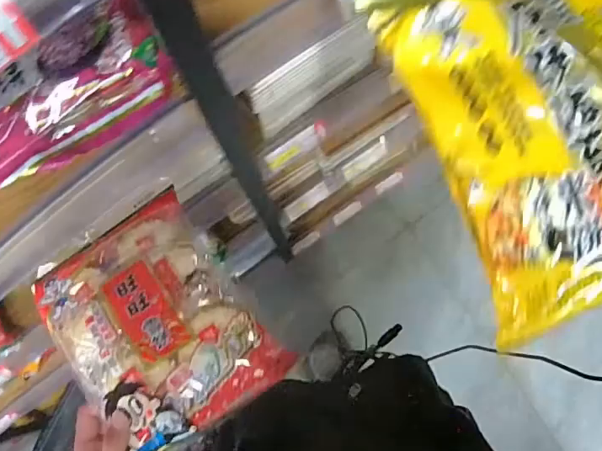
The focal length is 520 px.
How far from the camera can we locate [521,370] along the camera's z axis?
148.1 centimetres

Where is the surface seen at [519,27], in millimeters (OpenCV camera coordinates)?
(144, -133, 305)

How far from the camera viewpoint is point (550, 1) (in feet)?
1.001

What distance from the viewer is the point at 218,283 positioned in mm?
455

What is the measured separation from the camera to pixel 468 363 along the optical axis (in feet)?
4.856

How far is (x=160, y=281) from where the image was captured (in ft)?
1.471

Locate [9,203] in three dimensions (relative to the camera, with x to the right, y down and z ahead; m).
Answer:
(-0.275, -0.023, 0.435)

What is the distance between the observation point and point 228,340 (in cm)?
42.2

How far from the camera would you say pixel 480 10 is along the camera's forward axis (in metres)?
0.311

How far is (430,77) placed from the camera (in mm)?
330

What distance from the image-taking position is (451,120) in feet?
1.084

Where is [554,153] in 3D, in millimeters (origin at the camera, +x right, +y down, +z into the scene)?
(159, -47, 297)
